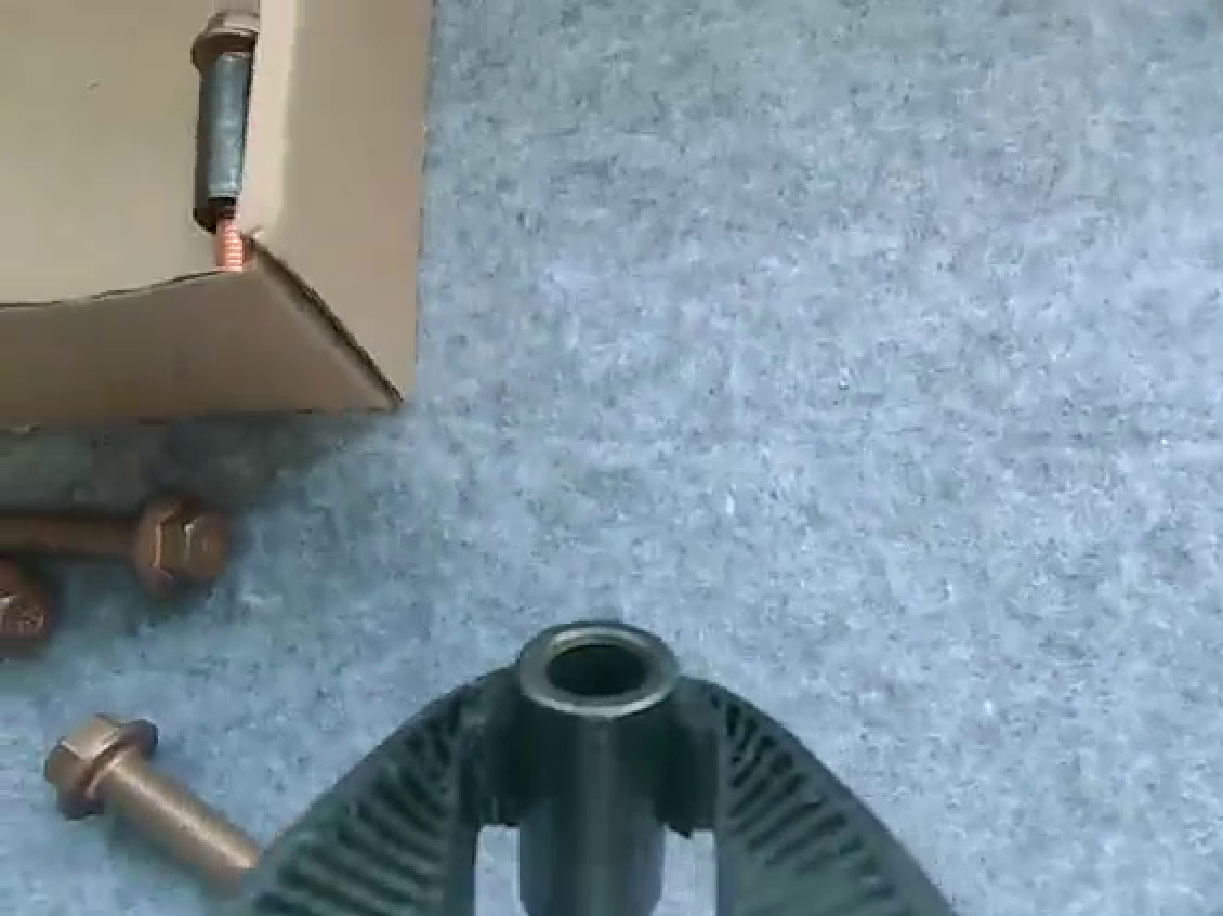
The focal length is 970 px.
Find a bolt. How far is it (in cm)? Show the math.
Pixel: (98, 767)
Endpoints: (55, 745), (245, 833)
Apparent size = sqrt((245 - 55)^2 + (833 - 745)^2) = 209 px
True size: about 3.7 cm
Distance from the camera = focal length * true size / apparent size = 970 * 3.7 / 209 = 17.2 cm
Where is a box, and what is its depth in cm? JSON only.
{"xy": [122, 319], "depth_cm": 16.3}
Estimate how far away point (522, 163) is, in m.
0.219
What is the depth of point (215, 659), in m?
0.197
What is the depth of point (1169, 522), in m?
0.191
